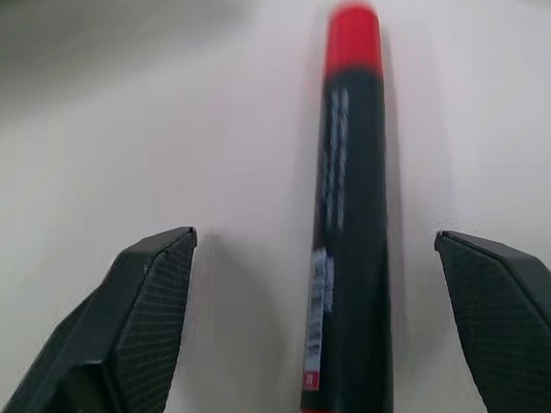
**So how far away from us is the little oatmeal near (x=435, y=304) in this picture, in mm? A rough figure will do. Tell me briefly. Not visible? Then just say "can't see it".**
can't see it

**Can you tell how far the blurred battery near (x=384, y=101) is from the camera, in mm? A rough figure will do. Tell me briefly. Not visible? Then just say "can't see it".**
can't see it

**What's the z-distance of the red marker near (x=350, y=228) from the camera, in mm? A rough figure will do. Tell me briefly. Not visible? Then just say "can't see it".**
From the viewpoint of this photo, the red marker near (x=350, y=228) is 95 millimetres away.

